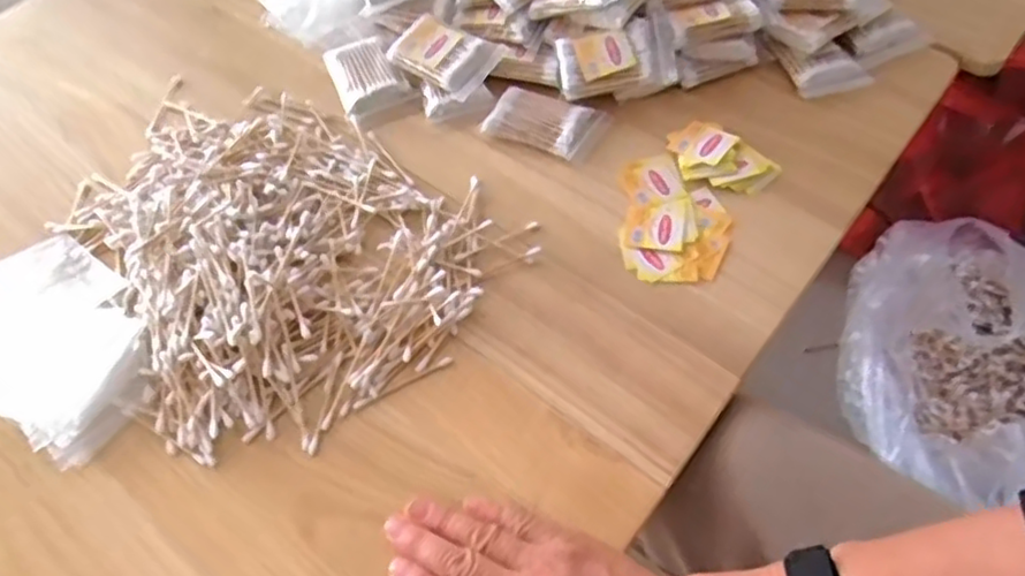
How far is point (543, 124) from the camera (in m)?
0.61
